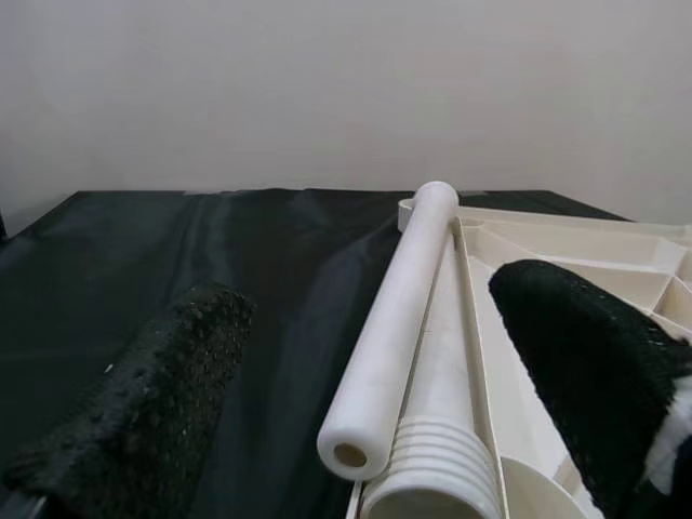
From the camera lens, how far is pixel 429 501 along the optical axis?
14.0 centimetres

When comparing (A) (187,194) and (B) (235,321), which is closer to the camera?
(B) (235,321)

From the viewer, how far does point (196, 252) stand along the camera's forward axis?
1.407 feet

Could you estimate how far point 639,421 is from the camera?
0.201ft

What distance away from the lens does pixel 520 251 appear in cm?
42.2

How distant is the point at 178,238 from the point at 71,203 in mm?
241

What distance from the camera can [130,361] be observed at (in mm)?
64

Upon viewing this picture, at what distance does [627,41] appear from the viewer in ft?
2.662

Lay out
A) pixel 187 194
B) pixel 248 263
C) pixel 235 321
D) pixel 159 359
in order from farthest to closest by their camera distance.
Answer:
pixel 187 194
pixel 248 263
pixel 235 321
pixel 159 359

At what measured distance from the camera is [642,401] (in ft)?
0.198

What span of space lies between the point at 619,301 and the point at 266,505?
16.2cm

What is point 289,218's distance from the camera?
0.556 metres

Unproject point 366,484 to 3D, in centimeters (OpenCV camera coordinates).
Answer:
(0.7, 8.0, 15.5)

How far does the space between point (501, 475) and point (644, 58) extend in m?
0.976

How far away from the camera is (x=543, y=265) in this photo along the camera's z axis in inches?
3.63

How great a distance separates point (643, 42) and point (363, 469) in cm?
100.6

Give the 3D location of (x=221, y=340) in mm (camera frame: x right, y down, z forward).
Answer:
(-24, 15, 84)

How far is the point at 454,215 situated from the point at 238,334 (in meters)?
0.374

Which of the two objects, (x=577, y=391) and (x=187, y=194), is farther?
(x=187, y=194)

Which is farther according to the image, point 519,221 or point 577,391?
point 519,221

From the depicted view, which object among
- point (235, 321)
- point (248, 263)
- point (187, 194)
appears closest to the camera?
point (235, 321)

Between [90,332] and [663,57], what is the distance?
3.491 feet

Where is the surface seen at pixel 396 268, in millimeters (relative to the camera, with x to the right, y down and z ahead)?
(31, 5, 279)
